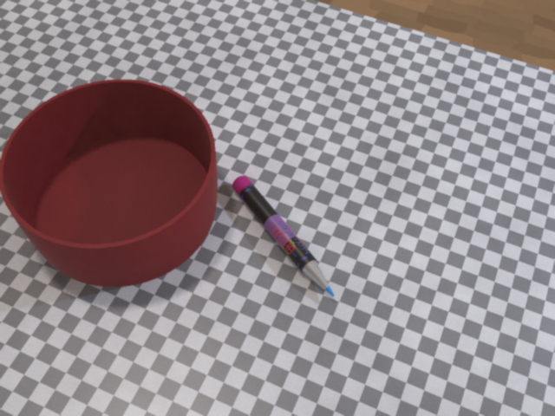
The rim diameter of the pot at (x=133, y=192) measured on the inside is 10.5 cm.
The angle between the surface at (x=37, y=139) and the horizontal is 88°.
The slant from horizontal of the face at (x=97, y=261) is 89°.
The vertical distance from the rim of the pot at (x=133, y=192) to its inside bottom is 4.3 cm.
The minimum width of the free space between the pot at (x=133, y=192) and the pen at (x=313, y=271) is 0.9 cm.
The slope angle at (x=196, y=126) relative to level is 89°.
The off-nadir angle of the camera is 34°.
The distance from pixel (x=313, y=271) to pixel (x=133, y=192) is 11.5 cm.
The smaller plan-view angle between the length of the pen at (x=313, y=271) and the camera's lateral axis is 55°.
